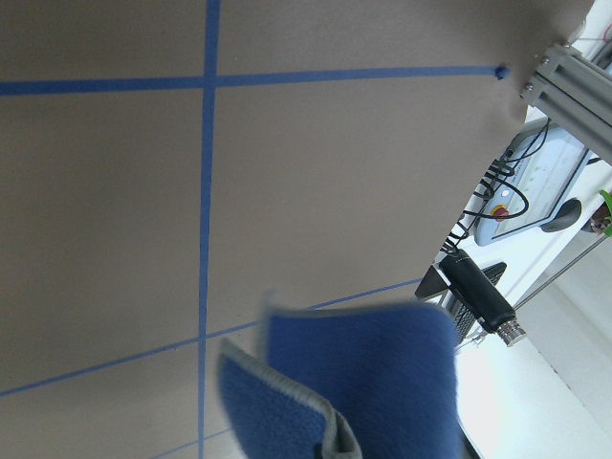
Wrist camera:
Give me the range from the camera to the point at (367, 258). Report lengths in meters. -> About 0.620 m.
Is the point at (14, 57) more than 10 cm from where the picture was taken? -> Yep.
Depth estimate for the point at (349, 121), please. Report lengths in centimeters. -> About 44.7 cm.
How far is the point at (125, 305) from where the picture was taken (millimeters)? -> About 407 mm.
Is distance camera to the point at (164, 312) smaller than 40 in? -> Yep.
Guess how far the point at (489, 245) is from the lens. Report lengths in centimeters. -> About 96.0 cm.
